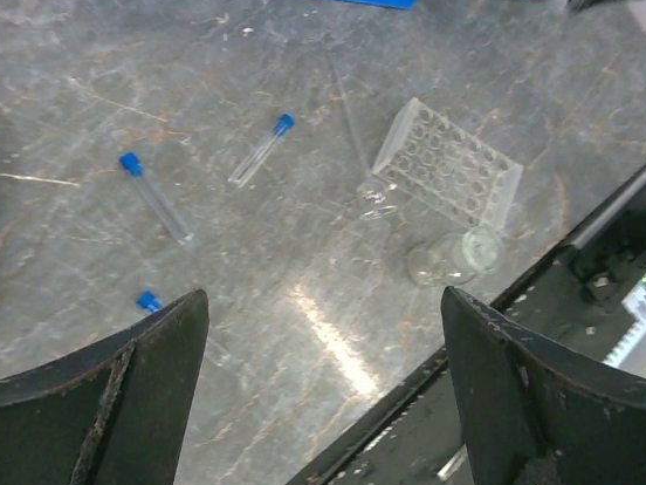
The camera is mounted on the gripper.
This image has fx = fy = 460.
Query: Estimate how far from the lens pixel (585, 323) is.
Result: Roughly 475 millimeters.
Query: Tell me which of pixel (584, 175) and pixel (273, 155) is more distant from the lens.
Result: Pixel (584, 175).
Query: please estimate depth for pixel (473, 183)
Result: Roughly 438 millimeters.
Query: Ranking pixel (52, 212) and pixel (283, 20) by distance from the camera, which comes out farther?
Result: Pixel (283, 20).
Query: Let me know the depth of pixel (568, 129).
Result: Roughly 529 millimeters.
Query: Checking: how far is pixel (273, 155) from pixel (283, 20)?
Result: Roughly 142 millimeters.
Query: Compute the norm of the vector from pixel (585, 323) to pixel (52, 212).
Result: Roughly 512 millimeters.
